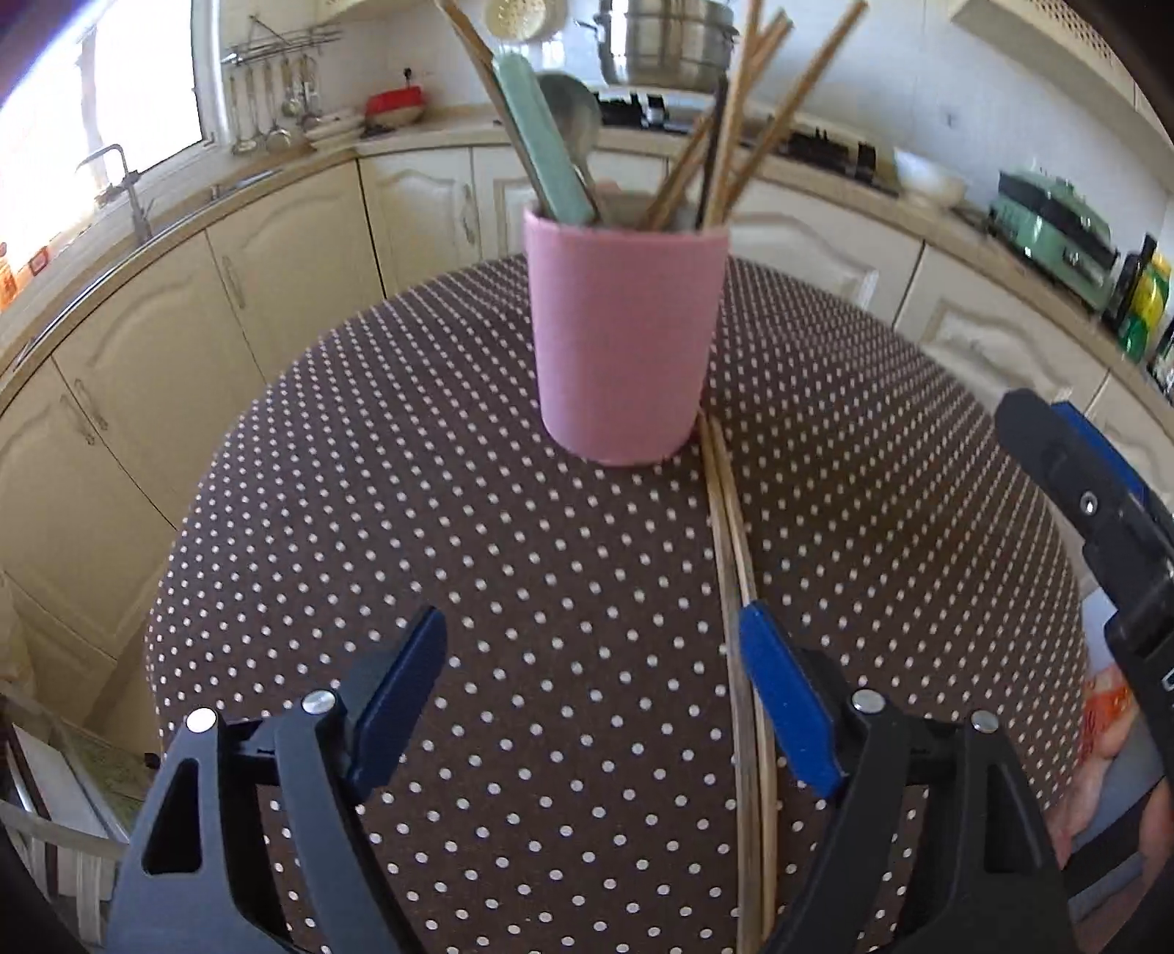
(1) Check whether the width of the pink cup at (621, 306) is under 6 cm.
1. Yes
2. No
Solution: 2
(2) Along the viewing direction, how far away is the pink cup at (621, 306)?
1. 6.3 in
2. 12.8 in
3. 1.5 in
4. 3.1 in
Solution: 1
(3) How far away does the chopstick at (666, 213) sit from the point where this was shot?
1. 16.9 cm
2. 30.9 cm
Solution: 1
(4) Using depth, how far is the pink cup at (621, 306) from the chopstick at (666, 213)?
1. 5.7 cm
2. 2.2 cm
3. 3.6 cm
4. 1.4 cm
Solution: 1
